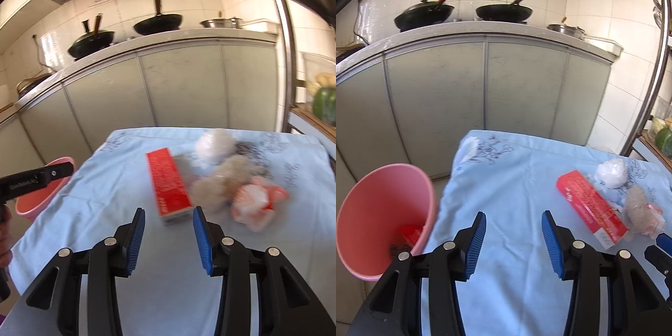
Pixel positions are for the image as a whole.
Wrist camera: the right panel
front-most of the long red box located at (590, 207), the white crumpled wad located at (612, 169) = the long red box
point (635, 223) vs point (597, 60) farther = point (597, 60)
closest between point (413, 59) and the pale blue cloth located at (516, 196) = the pale blue cloth located at (516, 196)
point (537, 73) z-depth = 62.6 cm
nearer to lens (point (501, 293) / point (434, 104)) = point (501, 293)
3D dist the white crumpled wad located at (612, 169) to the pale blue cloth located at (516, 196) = 17.7 cm
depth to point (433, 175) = 81.0 cm
